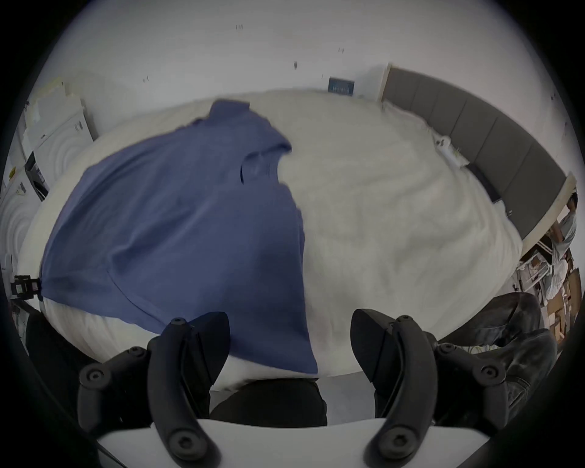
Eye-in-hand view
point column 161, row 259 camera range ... 155 mm.
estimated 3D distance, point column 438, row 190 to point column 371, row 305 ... 306 mm.
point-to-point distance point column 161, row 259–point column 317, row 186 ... 219 mm.
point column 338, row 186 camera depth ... 240 mm.
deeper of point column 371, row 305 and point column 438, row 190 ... Point column 438, row 190.
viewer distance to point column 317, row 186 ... 237 mm.
